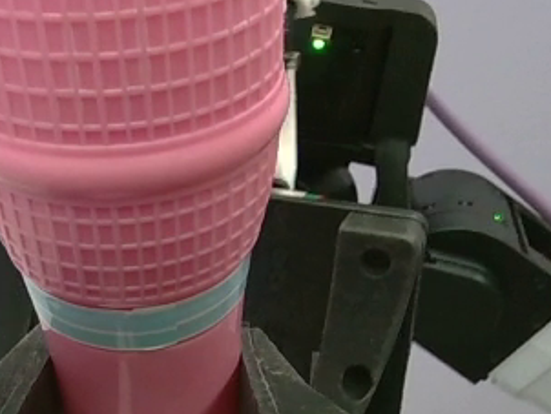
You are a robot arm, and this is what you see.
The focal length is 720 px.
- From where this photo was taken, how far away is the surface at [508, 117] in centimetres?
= 61.3
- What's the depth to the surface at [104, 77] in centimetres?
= 8.0
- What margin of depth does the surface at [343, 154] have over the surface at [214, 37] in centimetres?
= 19.8
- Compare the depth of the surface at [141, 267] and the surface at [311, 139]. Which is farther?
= surface at [311, 139]
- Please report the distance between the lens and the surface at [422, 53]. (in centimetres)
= 26.9
